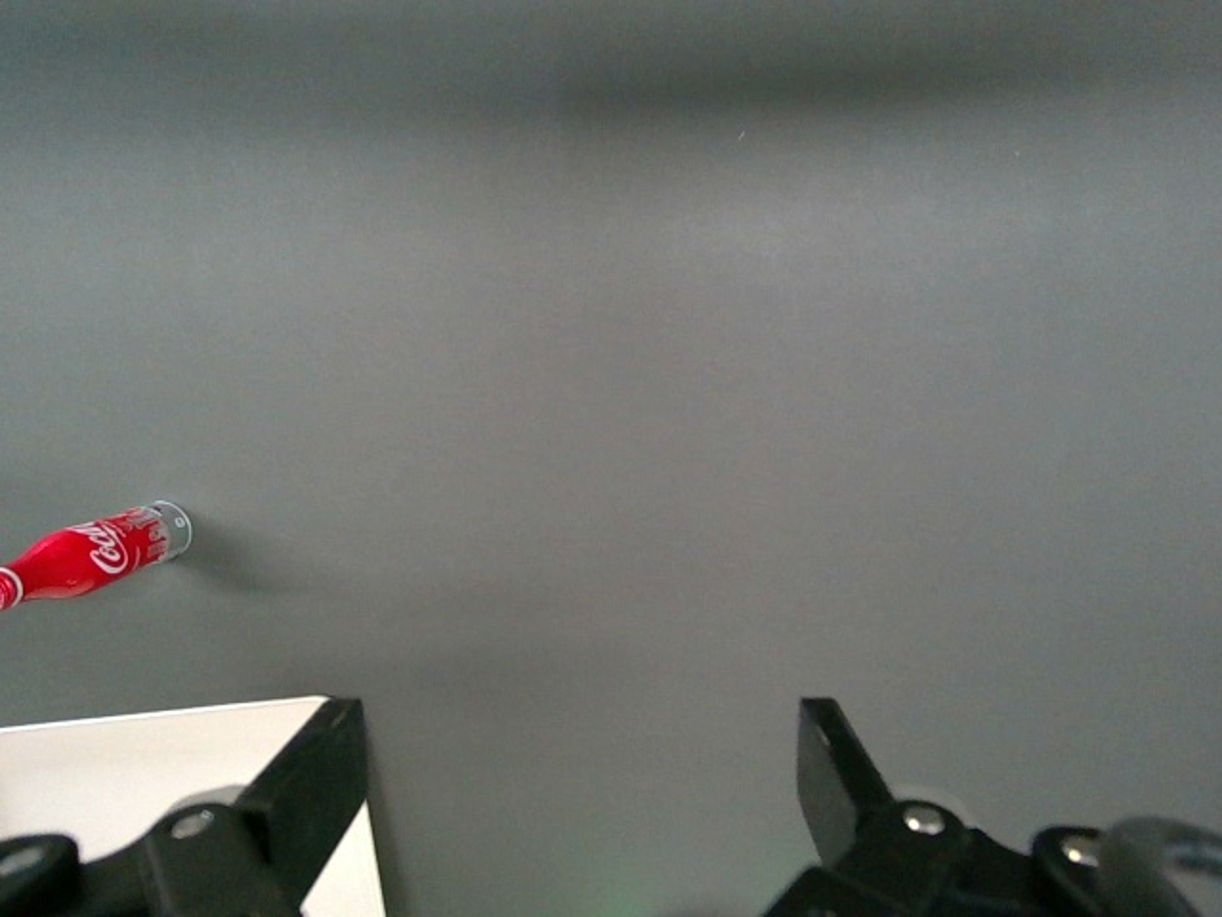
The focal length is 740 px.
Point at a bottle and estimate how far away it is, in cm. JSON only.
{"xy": [98, 551], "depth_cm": 55.4}
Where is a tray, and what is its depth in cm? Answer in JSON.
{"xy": [155, 765], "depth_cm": 68.6}
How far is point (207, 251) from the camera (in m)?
0.617
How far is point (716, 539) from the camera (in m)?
0.638
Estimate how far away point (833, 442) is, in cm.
62.3
